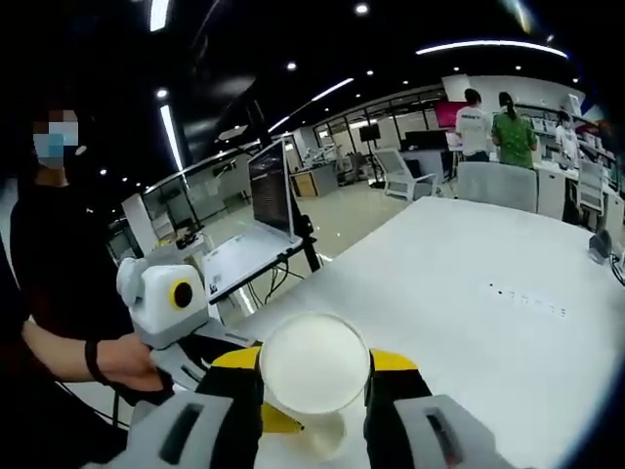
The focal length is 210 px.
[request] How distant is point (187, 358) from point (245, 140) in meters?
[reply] 6.24 metres.
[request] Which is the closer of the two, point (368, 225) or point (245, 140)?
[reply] Point (368, 225).
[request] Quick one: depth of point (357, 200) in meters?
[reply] 3.77 metres.
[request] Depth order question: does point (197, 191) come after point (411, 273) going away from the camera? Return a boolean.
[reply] True
